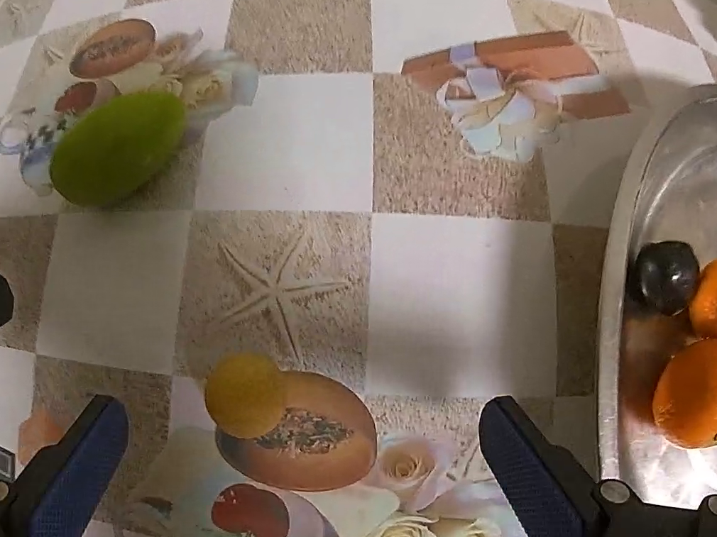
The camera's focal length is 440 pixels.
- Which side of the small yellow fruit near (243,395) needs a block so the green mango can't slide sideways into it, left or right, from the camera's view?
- left
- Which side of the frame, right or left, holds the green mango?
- left
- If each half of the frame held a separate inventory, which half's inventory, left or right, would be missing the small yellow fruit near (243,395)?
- right
